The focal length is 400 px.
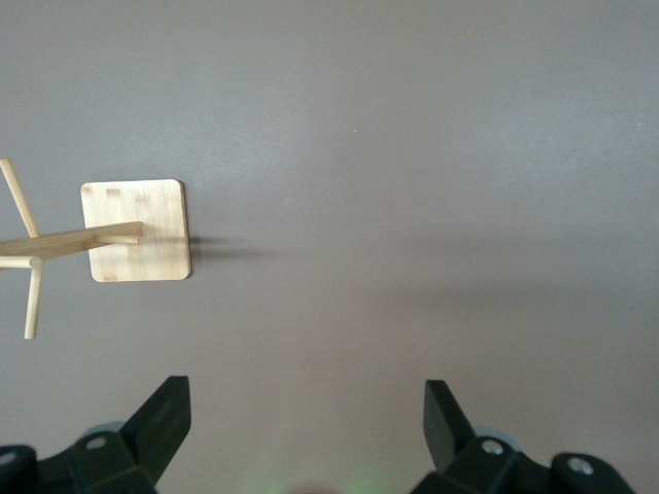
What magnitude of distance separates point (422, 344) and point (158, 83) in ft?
1.930

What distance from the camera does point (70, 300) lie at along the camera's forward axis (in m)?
0.661

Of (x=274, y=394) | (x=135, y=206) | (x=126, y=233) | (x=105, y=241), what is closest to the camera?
(x=105, y=241)

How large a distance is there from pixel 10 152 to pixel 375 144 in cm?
57.5

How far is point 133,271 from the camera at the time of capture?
2.110ft

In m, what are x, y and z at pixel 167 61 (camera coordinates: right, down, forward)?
(-0.252, -0.290, 0.602)

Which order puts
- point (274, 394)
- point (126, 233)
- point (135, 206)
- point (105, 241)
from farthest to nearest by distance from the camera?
point (274, 394)
point (135, 206)
point (126, 233)
point (105, 241)

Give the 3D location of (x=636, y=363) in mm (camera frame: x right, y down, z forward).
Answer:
(508, 188, 661)

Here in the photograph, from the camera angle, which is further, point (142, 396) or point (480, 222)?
point (142, 396)

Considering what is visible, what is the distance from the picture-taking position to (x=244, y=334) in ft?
2.182

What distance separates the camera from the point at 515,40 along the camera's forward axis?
1.934 feet

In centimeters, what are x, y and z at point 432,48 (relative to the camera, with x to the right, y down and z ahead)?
(15.0, -30.3, 59.3)

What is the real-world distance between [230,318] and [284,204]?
0.691 ft

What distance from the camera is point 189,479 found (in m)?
0.708

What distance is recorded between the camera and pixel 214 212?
63.6 centimetres

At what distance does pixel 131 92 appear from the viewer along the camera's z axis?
0.610 metres

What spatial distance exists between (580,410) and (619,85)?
20.73 inches

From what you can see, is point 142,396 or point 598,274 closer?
point 598,274

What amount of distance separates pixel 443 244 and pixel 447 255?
0.020 metres

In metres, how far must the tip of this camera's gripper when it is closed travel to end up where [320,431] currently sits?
0.581

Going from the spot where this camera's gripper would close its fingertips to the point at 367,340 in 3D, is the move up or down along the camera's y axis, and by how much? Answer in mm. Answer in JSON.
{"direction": "down", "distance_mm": 85}

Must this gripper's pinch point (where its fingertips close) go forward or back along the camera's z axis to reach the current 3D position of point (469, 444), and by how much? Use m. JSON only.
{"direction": "back", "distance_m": 0.054}

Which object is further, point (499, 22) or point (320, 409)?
point (320, 409)

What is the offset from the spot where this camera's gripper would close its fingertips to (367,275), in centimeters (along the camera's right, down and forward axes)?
(6.6, -2.4, 48.2)

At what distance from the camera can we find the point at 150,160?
2.051 feet

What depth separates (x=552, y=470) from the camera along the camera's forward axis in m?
0.098

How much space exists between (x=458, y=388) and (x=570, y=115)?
47.0 centimetres
